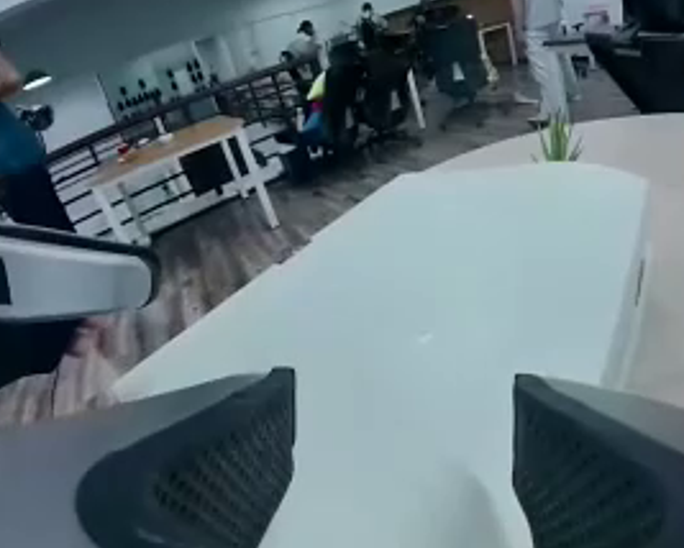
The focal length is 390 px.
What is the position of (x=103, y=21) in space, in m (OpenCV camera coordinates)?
(-3.366, -3.190, 4.186)

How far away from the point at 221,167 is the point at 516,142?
3284 mm

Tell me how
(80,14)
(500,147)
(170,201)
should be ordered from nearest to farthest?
(500,147)
(170,201)
(80,14)

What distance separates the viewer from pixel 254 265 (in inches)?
94.85

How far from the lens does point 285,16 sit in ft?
15.91

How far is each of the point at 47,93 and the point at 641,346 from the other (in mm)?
6676

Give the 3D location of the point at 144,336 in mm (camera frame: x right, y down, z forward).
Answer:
(-1100, 375, 2134)

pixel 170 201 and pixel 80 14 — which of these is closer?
pixel 170 201

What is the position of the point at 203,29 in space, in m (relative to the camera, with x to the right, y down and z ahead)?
(-2.032, -3.268, 4.592)

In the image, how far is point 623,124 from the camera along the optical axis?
2.023ft

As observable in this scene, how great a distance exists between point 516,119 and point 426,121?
3.344 ft

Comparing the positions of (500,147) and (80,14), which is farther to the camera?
(80,14)

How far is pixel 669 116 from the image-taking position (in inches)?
22.43

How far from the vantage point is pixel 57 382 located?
2009 mm

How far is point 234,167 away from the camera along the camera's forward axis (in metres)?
3.16

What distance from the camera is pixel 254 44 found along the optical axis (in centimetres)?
486.7

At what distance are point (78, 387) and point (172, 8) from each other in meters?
4.90

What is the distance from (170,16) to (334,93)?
3703mm

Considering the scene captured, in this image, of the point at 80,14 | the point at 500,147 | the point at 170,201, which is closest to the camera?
the point at 500,147

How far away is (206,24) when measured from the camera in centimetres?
456.5

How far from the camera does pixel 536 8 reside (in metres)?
2.03

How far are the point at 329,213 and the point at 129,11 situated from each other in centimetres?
445.6
